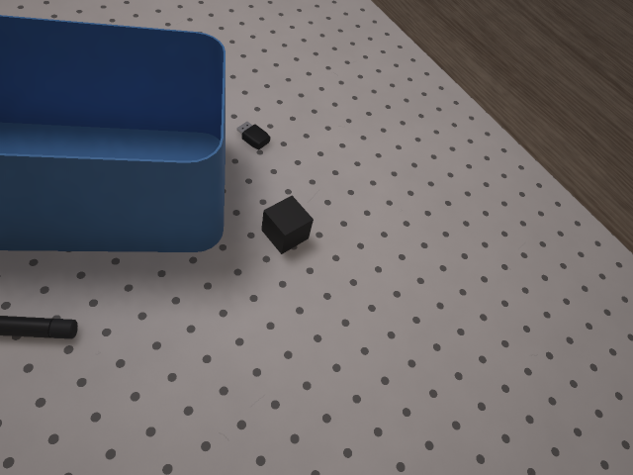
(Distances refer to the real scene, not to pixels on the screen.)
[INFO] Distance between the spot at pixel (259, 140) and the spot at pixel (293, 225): 0.11 m
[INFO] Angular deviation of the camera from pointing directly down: 34°
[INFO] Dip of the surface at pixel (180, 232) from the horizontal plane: 90°
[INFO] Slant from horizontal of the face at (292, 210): 0°
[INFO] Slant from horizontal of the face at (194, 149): 0°
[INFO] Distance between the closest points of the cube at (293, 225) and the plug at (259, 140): 0.08 m
